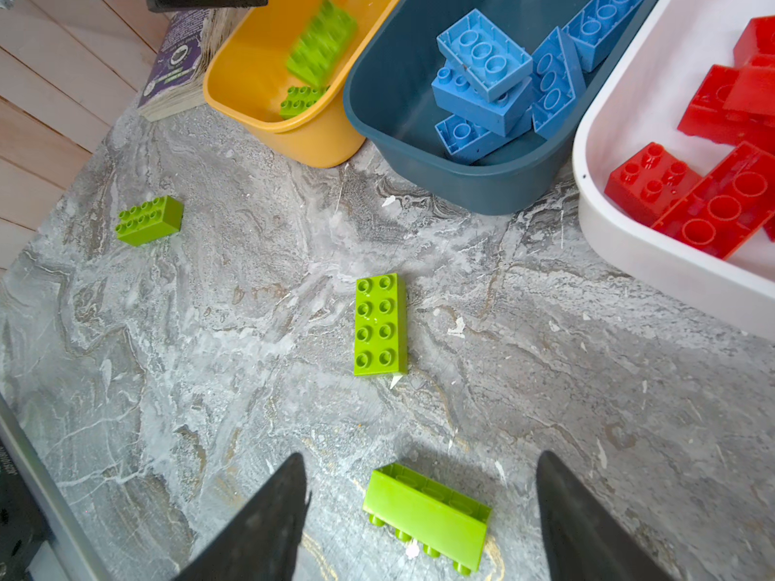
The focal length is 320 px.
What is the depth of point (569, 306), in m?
0.203
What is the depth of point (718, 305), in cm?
15.8
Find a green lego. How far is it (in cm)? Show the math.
Position in the image: (426, 514)
Endpoints: (368, 488), (484, 545)
Apparent size = sqrt((484 - 368)^2 + (545 - 488)^2) = 129 px
Physical size ≈ 6.3 cm
Depth = focal length * physical size / apparent size = 320 * 6.3 / 129 = 15.6 cm
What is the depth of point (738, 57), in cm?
20.7
